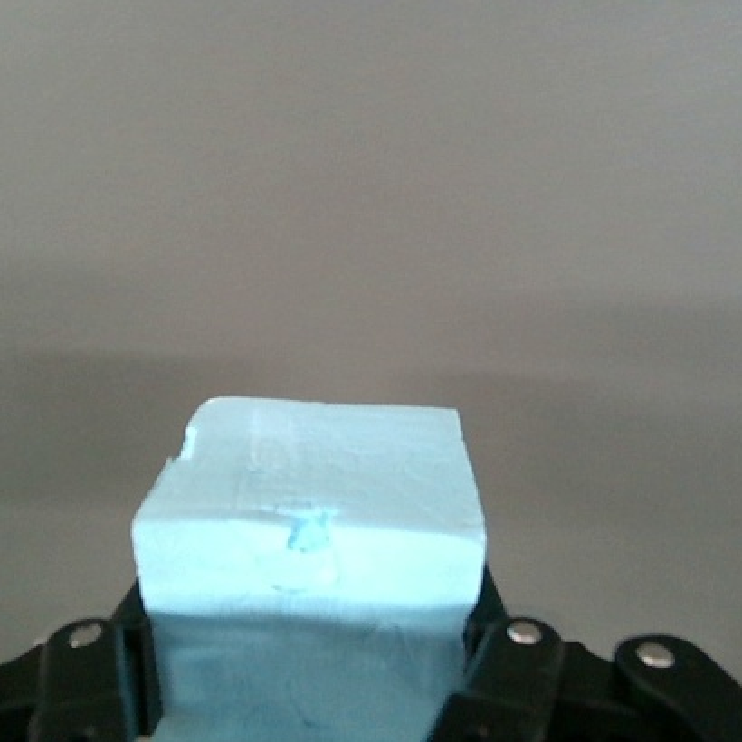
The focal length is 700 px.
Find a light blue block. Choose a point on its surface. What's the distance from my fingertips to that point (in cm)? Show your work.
Where the fingertips would meet: pixel (306, 587), depth ≈ 16.4 cm
Light blue block: pixel (308, 536), depth ≈ 12.0 cm
Forward = object depth - fingertip depth = 12.0 - 16.4 = -4.4 cm
Right of the fingertips ≈ 0.3 cm
Down from the fingertips ≈ -2.5 cm
Total distance = √(forward² + right² + down²) = √((-4.4)² + 0.3² + (-2.5)²) = 5.1 cm
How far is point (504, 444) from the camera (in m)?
0.352
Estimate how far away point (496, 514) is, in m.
0.363
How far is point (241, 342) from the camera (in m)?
0.330
